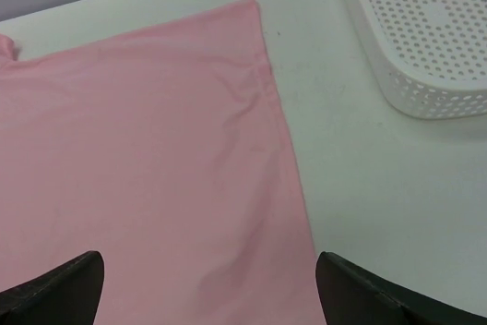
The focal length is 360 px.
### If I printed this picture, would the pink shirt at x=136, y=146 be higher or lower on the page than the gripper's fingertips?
higher

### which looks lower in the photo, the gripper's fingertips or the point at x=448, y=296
the point at x=448, y=296

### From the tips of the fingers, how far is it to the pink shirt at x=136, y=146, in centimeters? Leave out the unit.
33.6

